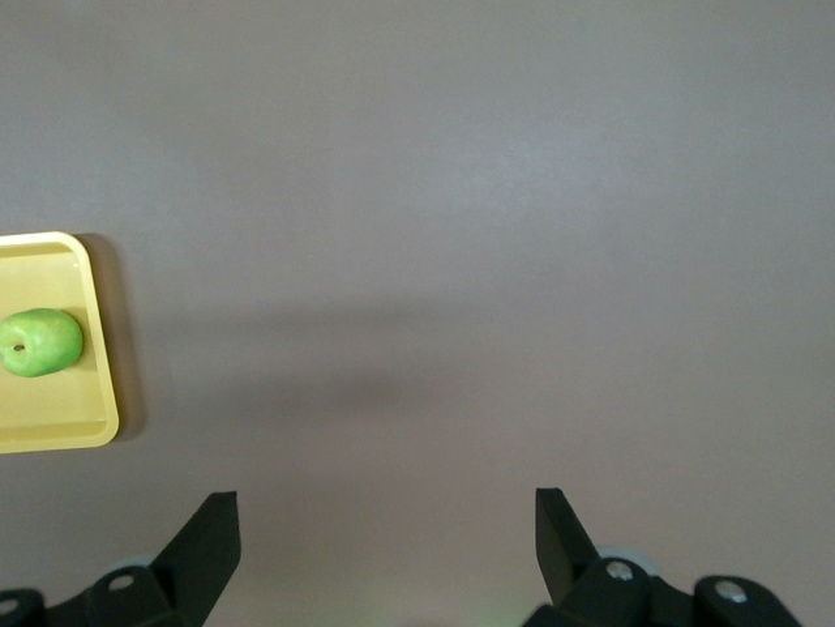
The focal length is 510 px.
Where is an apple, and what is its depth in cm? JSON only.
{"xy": [42, 340], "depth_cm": 55.3}
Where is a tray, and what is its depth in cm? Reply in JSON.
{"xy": [61, 410], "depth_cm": 64.4}
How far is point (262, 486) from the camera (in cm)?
64.9
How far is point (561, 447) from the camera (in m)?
0.620
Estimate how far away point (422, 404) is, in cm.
61.9
